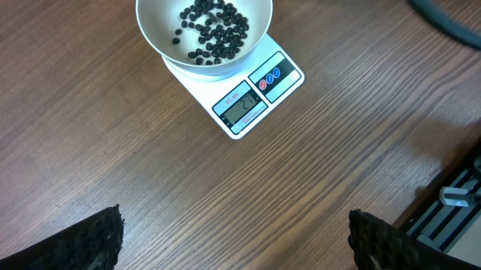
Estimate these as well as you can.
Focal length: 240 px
Q: Are the gripper and the white scale at 241,97 aligned to within 0.87 inches? Write 1 for yes and 0 for no.
A: 0
Q: how far do the fingers have to go forward to get to the white scale at 241,97
Report lengths in inches.
A: 11.1
